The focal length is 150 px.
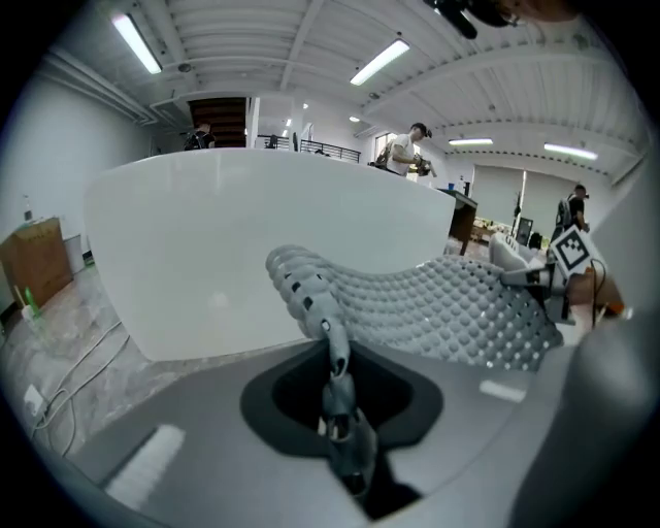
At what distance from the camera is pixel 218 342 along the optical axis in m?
0.351

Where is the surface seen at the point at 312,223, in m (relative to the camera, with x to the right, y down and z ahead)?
(-0.051, -0.091, 0.359)

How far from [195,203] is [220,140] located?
14.568ft

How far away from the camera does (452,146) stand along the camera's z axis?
3.406 metres

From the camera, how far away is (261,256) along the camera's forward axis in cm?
33.1

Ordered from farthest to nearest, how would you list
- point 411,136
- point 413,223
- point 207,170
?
point 411,136
point 413,223
point 207,170

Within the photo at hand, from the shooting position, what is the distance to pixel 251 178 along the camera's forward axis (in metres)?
0.265

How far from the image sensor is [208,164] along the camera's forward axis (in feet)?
0.714

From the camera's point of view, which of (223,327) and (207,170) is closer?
(207,170)

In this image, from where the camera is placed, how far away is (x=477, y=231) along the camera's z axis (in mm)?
3698

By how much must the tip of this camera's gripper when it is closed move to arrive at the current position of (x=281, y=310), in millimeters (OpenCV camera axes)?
(-156, 82, 294)

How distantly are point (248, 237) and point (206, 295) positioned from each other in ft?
0.570

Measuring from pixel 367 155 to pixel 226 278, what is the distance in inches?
346.29

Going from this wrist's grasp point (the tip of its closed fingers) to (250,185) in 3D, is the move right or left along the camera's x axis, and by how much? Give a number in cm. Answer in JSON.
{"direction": "left", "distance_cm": 17.6}

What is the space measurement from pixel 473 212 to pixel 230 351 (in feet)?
8.146

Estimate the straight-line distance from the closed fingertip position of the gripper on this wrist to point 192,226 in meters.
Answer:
0.343

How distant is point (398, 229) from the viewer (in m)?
0.494

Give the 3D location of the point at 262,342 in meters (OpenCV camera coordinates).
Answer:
(-0.218, 0.245, 0.414)

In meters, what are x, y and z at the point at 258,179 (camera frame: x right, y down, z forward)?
(-0.153, -0.163, 0.272)

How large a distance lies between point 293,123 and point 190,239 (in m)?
3.390

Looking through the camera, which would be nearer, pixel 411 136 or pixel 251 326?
pixel 251 326

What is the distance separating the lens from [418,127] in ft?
4.509

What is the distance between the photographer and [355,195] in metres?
0.380

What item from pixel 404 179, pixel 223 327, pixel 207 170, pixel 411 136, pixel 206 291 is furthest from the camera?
pixel 411 136

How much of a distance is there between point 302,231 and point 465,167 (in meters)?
5.790

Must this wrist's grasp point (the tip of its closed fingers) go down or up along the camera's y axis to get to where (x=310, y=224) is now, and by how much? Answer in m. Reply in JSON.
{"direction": "up", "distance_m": 0.141}

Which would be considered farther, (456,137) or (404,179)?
(456,137)
